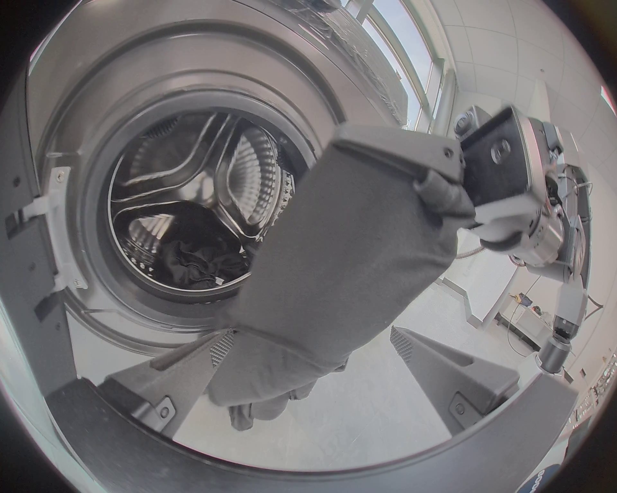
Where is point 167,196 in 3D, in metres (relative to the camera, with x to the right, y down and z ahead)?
(-0.337, -0.121, 0.318)

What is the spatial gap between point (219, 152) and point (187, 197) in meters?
0.138

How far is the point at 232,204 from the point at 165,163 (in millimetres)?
205

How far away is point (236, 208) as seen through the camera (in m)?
0.462

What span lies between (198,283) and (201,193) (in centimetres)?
23.7

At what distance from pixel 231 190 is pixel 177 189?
0.143 metres

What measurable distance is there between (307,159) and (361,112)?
0.124 m

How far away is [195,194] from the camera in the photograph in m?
0.364

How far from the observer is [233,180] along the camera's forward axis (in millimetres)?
424

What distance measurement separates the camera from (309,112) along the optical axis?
0.565 ft

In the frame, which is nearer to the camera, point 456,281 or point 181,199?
point 181,199

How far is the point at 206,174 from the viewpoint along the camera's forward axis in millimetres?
360

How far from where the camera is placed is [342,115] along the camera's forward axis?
19.6 centimetres

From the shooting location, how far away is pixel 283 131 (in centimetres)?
16.7

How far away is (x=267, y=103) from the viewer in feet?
0.461

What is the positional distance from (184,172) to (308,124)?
0.328 meters

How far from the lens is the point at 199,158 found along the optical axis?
33.3cm

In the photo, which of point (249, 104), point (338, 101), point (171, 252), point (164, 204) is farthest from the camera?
point (164, 204)

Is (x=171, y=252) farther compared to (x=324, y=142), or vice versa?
(x=171, y=252)

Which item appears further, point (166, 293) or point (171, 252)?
point (171, 252)

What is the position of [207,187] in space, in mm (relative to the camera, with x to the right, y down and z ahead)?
(-259, -151, 377)

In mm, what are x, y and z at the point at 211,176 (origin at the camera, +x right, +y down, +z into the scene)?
(-245, -179, 371)

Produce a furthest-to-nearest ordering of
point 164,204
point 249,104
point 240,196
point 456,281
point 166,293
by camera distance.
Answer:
point 456,281, point 240,196, point 164,204, point 166,293, point 249,104
